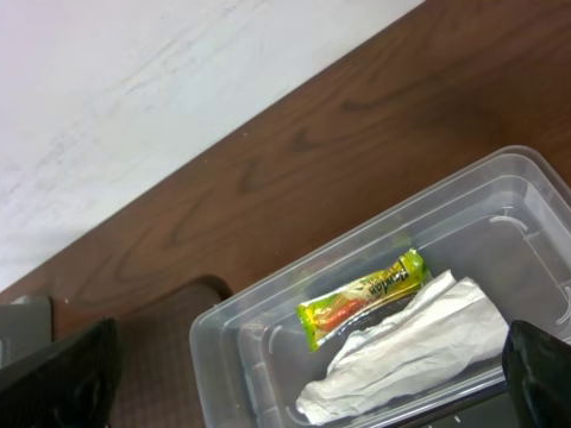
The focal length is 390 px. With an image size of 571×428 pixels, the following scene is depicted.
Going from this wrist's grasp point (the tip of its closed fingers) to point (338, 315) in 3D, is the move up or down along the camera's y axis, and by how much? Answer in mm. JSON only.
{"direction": "down", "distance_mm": 61}

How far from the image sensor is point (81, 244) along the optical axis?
0.657 m

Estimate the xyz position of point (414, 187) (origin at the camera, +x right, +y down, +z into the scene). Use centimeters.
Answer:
(13.4, -2.8, 39.3)

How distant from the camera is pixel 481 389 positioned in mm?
297

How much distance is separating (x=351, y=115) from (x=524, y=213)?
221 millimetres

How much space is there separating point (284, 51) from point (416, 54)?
0.156 metres

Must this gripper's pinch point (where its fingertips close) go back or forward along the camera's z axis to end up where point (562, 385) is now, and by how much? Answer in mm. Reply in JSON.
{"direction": "back", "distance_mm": 25}

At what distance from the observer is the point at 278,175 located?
488mm

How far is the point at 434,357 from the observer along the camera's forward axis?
0.314m

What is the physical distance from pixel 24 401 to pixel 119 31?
40.7 centimetres

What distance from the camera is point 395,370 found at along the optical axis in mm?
326

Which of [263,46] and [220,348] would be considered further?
[263,46]

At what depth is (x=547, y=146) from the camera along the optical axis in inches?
13.27

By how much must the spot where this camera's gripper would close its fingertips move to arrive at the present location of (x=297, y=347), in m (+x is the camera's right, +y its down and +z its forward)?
(0.008, 0.104, 0.306)

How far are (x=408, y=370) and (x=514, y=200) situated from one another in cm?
17.2

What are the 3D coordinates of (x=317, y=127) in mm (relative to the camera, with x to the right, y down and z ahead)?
(40, -108, 480)

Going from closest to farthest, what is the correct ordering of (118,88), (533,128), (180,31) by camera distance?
(533,128) → (180,31) → (118,88)

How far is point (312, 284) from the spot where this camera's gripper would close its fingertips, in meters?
0.274

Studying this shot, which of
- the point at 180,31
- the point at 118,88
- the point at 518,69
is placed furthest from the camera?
the point at 118,88

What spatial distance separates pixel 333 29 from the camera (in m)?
0.456

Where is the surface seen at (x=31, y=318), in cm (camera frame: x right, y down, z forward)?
(-38.8, 16.0, 61.2)

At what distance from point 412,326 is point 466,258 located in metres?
0.080

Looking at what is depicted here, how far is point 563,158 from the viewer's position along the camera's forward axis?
327mm

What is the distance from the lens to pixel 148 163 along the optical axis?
1.843ft

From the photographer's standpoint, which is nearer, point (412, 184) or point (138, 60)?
point (412, 184)

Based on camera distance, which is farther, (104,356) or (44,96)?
(44,96)

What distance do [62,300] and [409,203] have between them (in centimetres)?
59.0
